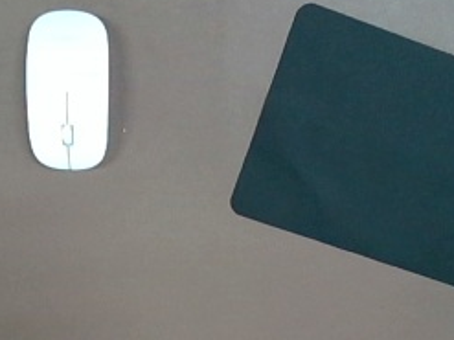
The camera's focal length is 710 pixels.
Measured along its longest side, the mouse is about 11.5 centimetres.
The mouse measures 5.8 centimetres across.
